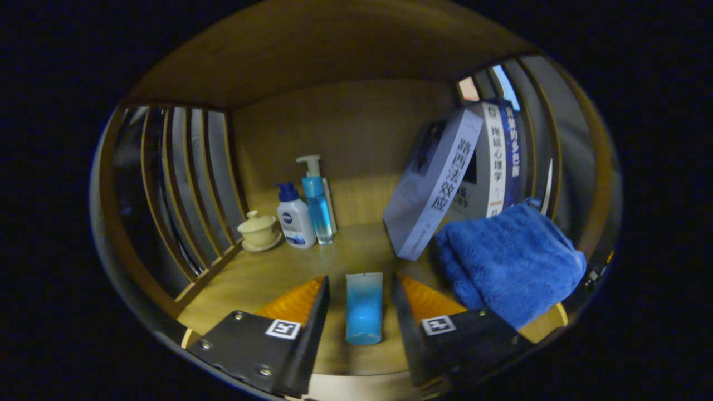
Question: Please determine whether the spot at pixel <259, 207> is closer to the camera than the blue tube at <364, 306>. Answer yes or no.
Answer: no

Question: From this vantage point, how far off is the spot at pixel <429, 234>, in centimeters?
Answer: 22.7 cm

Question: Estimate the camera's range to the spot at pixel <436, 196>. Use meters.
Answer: 0.210 m

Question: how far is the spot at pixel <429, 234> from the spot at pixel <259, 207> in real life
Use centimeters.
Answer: 37.8 cm

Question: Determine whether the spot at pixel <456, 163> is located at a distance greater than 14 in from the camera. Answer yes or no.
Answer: no

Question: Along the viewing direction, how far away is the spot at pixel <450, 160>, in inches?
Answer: 7.6 in

